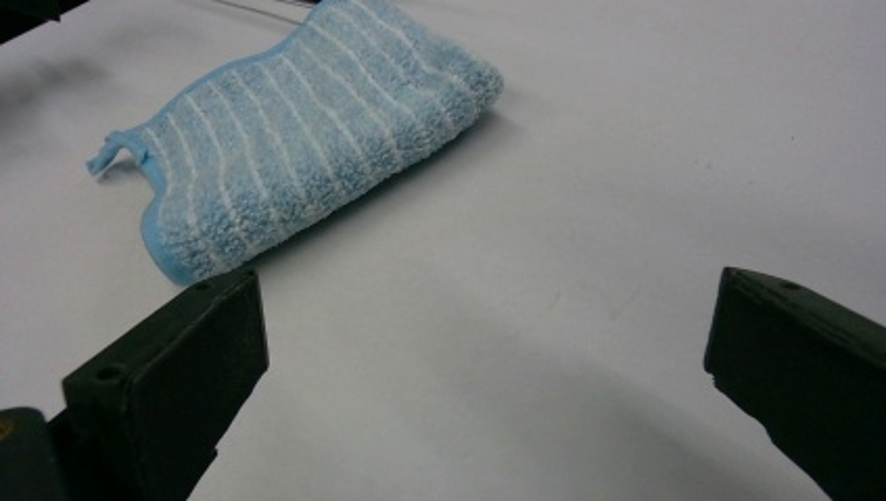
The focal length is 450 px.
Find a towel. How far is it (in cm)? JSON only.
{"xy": [320, 113], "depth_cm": 20.8}
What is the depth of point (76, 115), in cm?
32.4
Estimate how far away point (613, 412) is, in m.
0.129
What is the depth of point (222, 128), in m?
0.226
